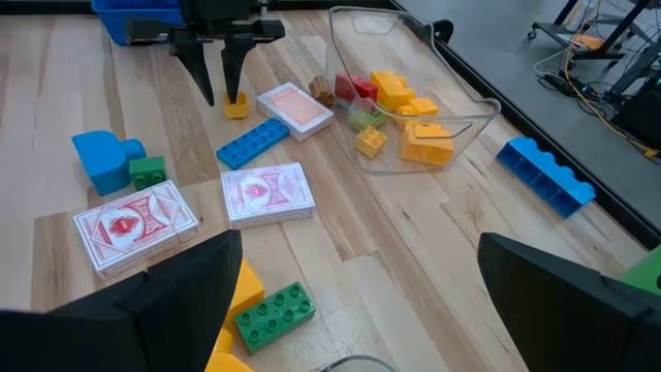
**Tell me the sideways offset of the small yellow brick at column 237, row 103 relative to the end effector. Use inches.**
5.5 in left

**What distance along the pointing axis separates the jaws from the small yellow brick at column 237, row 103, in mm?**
about 369 mm

